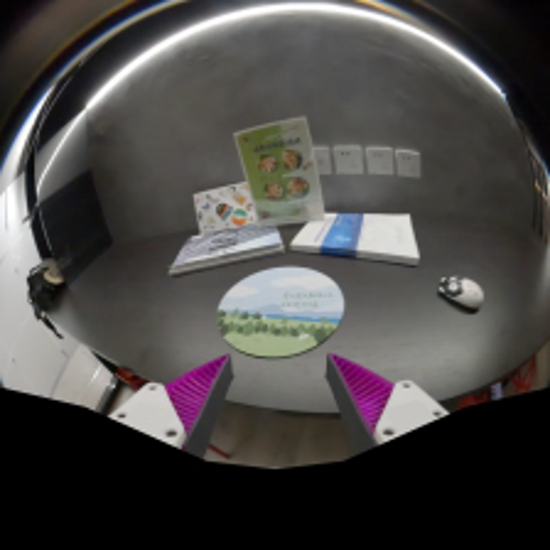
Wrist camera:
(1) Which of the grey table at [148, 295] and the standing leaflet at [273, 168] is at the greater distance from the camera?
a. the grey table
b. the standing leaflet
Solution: b
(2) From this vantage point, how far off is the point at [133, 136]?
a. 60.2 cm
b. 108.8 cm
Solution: a
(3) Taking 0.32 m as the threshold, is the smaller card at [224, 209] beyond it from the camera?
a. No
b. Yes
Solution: b
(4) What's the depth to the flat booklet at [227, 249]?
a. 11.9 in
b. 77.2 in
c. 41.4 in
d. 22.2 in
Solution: d
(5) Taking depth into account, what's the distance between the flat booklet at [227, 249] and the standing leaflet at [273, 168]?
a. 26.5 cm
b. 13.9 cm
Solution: a
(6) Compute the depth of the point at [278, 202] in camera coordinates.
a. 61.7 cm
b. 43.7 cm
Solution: a
